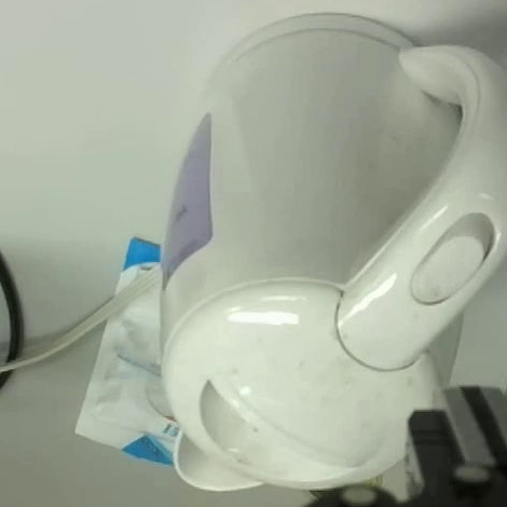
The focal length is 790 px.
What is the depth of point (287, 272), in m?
0.273
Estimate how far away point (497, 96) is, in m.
0.263
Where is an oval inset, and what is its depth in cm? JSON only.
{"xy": [452, 268], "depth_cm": 25.2}
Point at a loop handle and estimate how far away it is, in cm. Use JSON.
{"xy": [499, 131], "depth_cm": 25.1}
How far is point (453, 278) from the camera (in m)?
0.255
